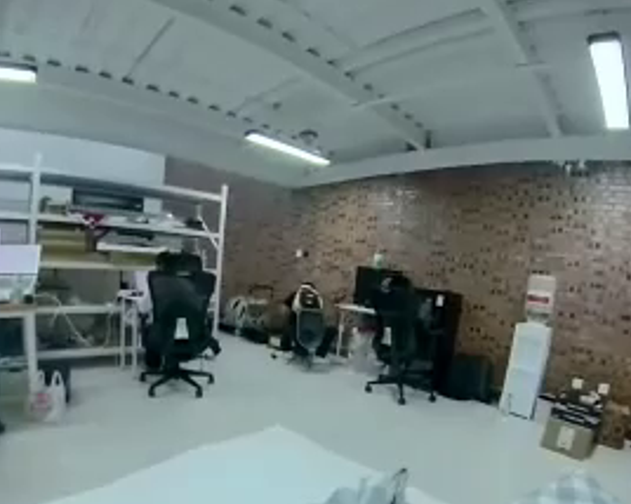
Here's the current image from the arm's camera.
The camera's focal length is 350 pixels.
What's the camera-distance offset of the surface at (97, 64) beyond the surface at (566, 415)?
Around 0.56m, I think.

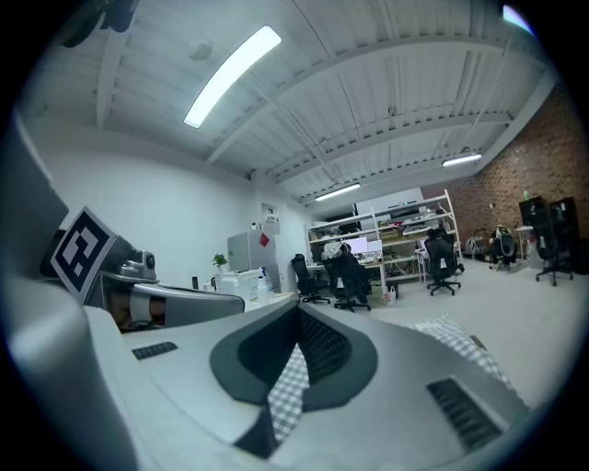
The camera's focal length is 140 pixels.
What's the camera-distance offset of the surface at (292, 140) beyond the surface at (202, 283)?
Around 0.45m, I think.

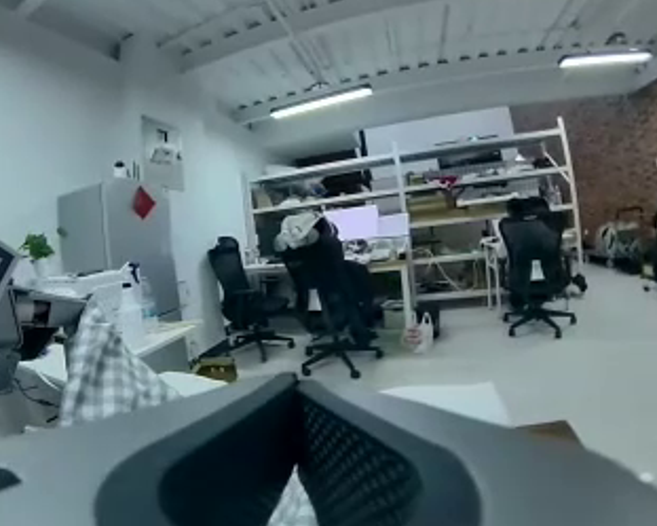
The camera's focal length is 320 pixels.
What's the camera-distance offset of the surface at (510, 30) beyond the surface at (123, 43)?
Around 0.59m, I think.

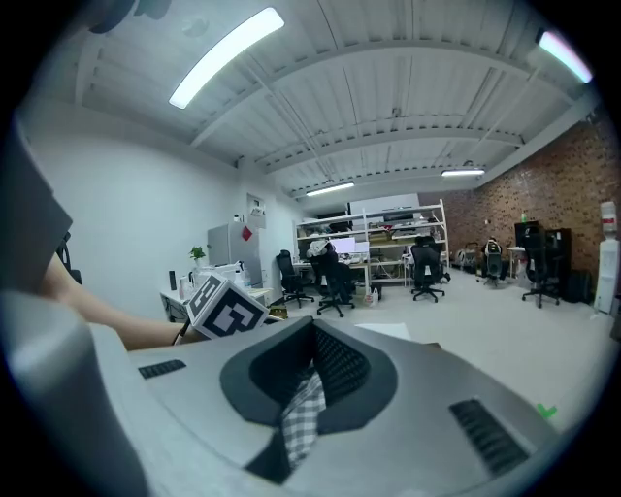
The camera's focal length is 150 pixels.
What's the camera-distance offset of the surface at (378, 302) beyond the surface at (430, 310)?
Around 0.66m, I think.

